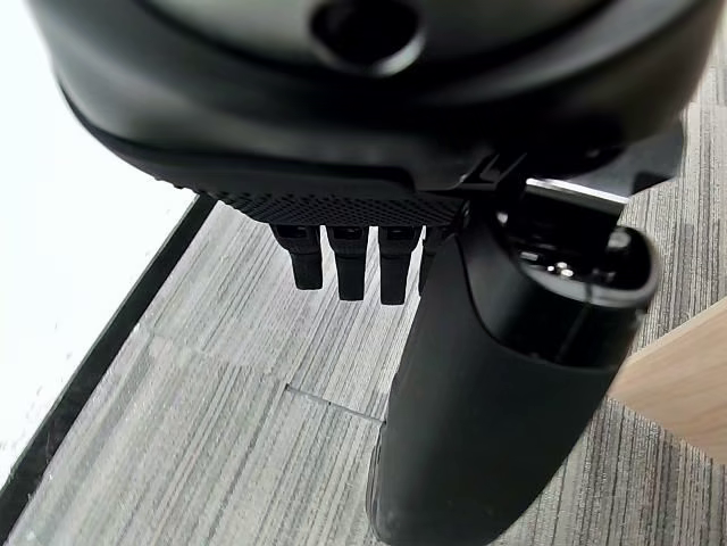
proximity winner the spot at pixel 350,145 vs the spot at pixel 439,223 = spot at pixel 350,145
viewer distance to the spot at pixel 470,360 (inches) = 2.4
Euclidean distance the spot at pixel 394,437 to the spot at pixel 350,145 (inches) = 2.7
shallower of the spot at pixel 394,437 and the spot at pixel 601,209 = spot at pixel 601,209
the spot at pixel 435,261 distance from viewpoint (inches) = 2.7
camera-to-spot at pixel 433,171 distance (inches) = 2.1
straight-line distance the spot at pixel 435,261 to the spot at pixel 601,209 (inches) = 1.1
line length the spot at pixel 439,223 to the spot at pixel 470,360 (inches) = 1.2
